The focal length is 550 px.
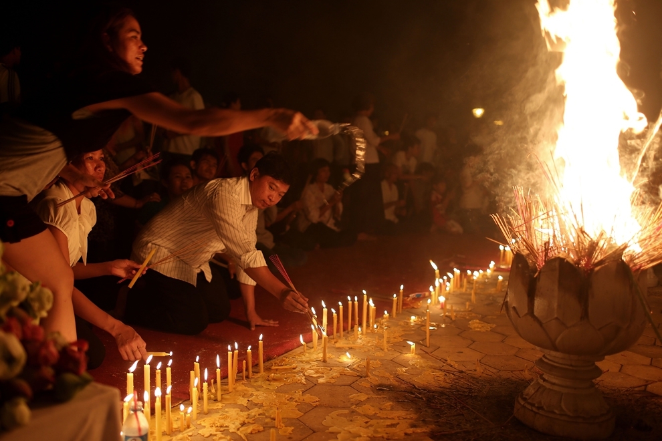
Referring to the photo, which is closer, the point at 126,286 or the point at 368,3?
the point at 126,286

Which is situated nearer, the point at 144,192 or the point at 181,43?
the point at 144,192

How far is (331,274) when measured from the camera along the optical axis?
646cm

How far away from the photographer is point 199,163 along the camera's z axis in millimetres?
5207

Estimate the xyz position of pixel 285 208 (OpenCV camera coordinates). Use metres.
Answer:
(-0.62, -0.16, 7.54)

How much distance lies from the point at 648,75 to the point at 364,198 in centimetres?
435

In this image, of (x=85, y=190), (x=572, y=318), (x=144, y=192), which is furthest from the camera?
(x=144, y=192)

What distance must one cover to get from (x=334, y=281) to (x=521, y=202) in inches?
125

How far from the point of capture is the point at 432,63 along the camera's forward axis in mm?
11469

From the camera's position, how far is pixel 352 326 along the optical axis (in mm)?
4574

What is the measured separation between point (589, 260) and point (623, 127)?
4.53ft

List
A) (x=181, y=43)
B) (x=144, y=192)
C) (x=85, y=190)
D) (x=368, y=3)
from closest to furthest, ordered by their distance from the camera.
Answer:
(x=85, y=190) → (x=144, y=192) → (x=181, y=43) → (x=368, y=3)

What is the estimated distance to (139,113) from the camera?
2.18m

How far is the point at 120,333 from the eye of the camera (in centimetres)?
305

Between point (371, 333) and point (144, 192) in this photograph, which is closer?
point (371, 333)

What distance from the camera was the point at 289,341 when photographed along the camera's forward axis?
4.05 m

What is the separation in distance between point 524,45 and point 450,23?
1.71 meters

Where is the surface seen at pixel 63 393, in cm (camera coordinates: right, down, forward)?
(-74, 48, 152)

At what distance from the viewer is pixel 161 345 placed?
4.04 m

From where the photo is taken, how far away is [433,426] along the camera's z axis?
2.86 metres

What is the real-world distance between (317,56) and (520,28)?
3692mm

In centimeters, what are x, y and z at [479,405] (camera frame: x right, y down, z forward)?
(83, 104, 310)

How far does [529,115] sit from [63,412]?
22.3ft
